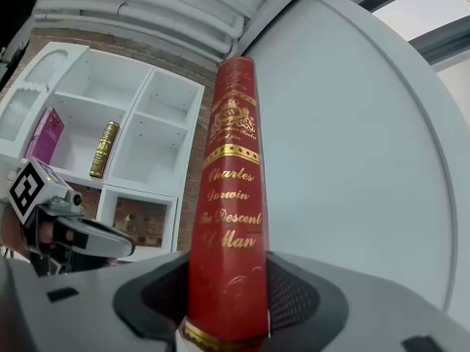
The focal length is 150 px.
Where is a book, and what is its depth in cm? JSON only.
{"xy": [231, 210], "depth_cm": 9.3}
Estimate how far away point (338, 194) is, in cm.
37.8
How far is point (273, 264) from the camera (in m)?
0.087
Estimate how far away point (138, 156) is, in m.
0.711
